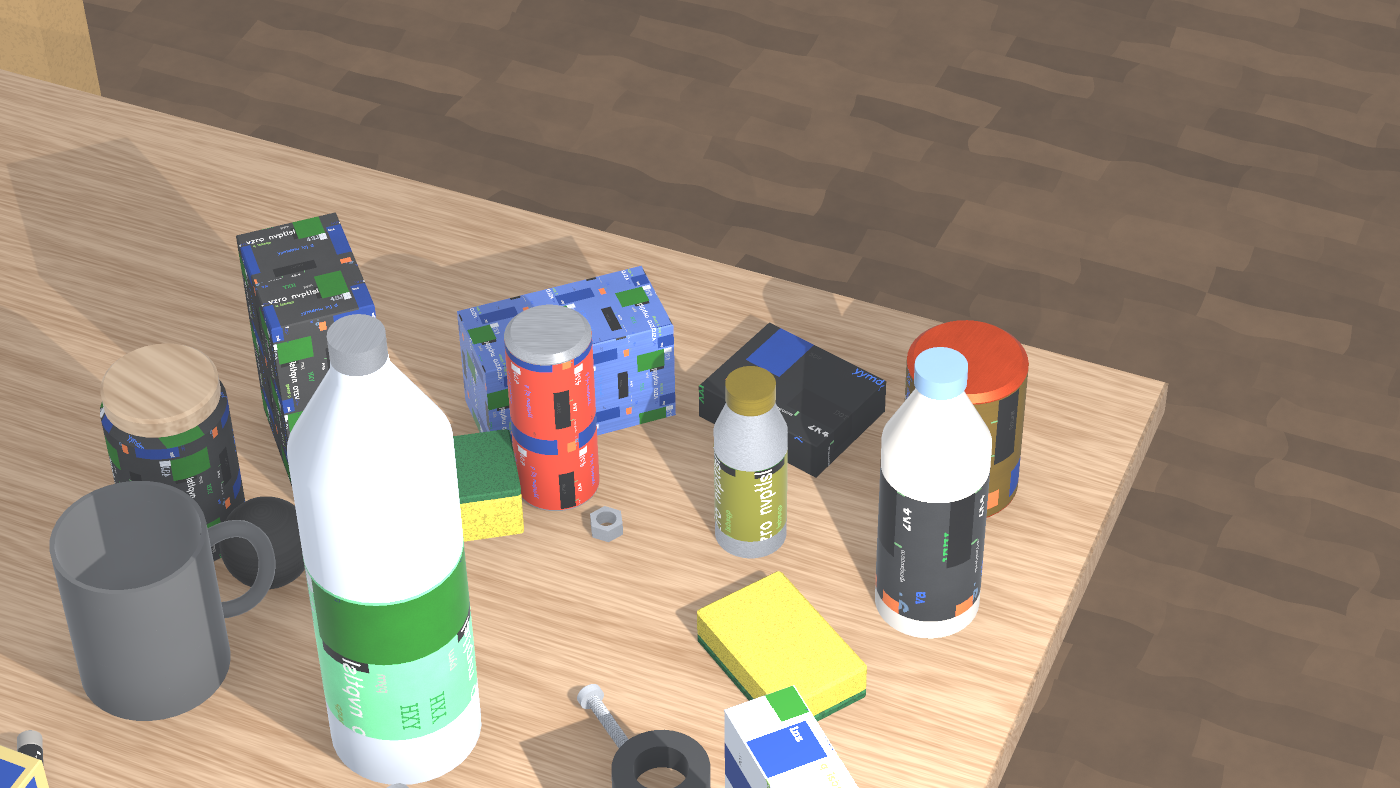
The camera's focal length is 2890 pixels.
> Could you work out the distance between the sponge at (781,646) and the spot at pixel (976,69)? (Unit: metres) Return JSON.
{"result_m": 2.02}
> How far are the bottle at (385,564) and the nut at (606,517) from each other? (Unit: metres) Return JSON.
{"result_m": 0.29}
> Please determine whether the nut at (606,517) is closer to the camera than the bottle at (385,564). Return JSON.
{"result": false}
